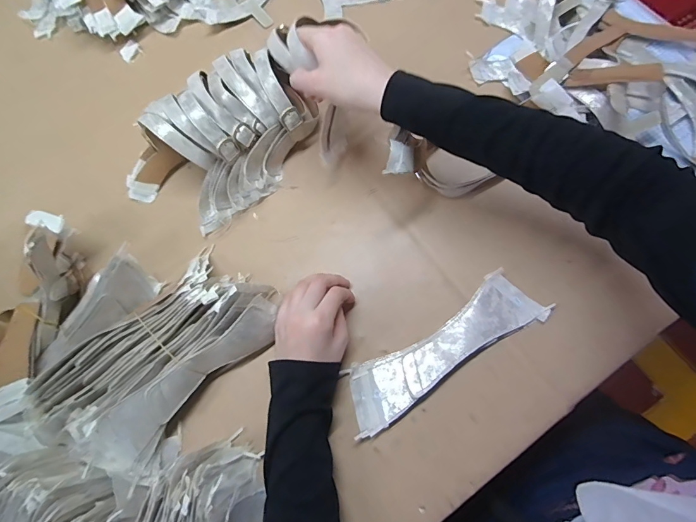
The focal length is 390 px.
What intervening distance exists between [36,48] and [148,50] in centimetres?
17.5

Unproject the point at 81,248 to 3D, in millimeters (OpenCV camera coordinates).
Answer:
(-335, -16, 486)

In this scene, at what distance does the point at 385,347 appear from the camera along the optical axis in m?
0.42

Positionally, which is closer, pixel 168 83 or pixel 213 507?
pixel 213 507

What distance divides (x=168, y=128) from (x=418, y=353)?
14.72 inches

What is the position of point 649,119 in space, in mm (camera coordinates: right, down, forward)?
(342, -161, 438)

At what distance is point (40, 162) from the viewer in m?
0.55

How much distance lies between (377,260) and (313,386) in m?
0.16

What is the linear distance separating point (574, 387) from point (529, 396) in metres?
0.04

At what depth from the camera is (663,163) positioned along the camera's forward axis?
1.048 feet

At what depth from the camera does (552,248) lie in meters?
0.44

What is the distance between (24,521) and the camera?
35.6cm

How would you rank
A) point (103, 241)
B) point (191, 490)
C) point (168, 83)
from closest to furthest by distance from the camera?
point (191, 490) → point (103, 241) → point (168, 83)

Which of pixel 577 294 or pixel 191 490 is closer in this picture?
pixel 191 490

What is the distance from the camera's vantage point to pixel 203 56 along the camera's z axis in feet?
1.85

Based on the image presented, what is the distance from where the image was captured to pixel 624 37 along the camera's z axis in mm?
500

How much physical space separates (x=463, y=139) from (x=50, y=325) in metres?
0.47

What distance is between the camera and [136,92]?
562 mm

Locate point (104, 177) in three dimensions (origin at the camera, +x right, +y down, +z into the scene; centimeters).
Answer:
(-33.3, -11.4, 52.9)

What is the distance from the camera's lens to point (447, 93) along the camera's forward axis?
14.08 inches

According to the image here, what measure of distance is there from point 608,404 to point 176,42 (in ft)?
2.71

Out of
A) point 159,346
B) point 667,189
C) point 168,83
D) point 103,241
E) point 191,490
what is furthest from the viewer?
point 168,83
